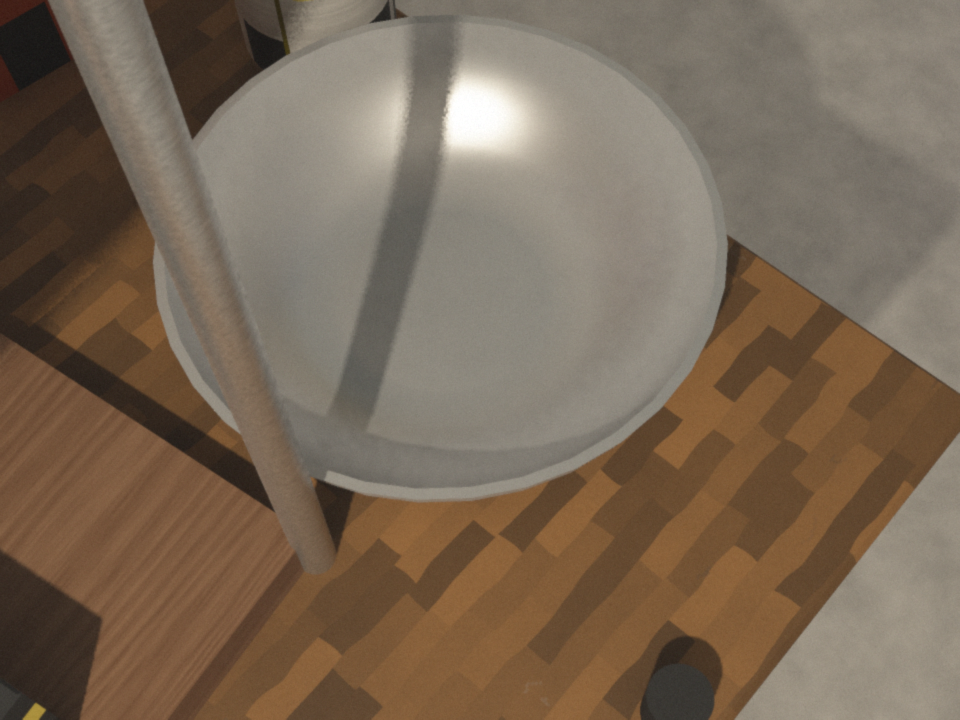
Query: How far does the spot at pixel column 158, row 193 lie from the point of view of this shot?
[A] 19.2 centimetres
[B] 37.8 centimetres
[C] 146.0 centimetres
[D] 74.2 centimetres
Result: A
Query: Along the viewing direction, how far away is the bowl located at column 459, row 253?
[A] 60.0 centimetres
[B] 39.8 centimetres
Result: B
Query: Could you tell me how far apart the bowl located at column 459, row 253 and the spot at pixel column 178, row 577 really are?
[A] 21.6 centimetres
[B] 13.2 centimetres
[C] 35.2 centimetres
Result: B
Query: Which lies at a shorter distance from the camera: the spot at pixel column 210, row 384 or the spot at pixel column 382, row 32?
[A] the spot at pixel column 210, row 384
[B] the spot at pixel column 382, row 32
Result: A
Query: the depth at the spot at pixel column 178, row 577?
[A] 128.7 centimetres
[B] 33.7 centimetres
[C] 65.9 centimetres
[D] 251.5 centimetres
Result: B
